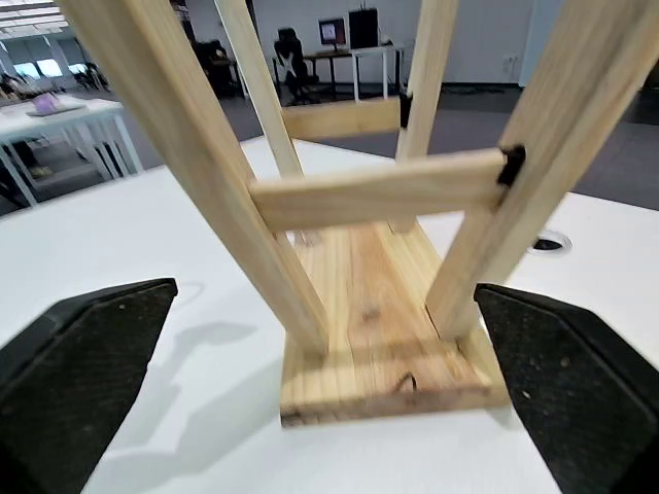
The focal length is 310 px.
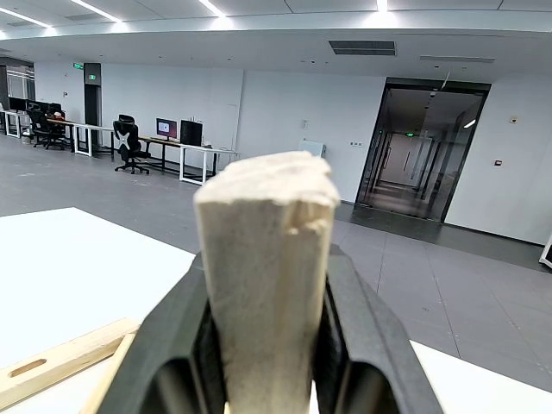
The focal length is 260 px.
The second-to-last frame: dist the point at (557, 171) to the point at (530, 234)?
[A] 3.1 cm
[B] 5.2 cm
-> A
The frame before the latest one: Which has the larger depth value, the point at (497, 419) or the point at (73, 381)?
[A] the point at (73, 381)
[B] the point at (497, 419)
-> B
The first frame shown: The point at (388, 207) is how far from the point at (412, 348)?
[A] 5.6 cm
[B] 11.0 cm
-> B
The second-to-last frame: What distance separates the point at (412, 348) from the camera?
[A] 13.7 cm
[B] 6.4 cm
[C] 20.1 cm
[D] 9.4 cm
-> C
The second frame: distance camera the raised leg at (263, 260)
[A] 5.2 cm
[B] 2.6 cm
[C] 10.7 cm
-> A
